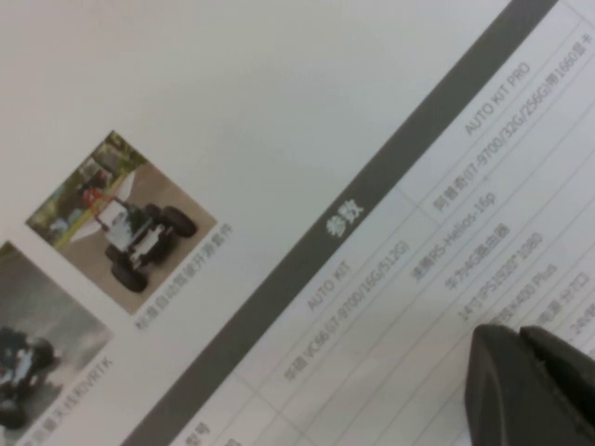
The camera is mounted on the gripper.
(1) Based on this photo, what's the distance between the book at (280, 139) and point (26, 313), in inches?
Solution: 2.5 inches
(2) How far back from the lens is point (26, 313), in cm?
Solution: 11.4 centimeters
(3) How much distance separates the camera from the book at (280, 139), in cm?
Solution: 11.8 centimeters
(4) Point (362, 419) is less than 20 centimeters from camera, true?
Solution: yes
